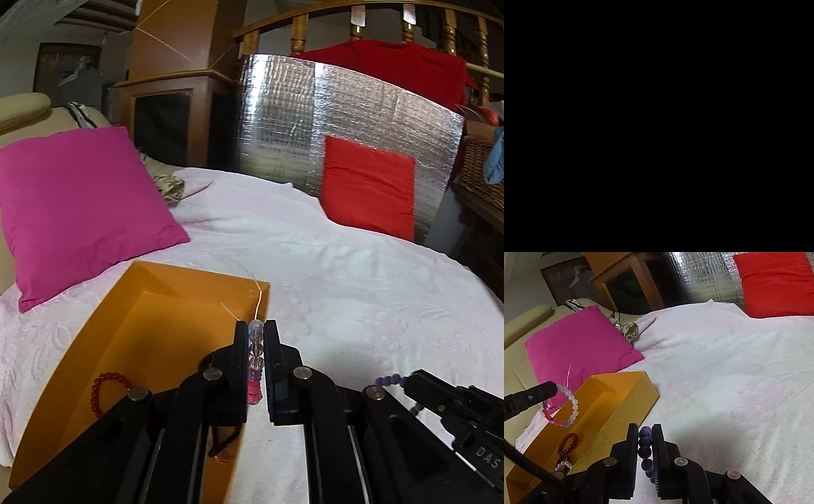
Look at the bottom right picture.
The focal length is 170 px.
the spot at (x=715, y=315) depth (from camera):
55.9 centimeters
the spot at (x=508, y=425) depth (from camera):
48.4 centimeters
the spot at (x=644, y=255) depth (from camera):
80.3 centimeters
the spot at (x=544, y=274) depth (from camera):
322.2 centimeters
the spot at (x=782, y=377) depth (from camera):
25.4 centimeters
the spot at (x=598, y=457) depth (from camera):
22.4 centimeters
